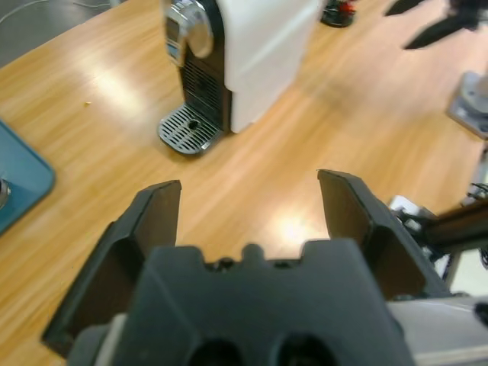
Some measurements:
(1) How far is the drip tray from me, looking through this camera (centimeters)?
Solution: 35.0 centimeters
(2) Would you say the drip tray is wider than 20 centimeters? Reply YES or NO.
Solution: NO
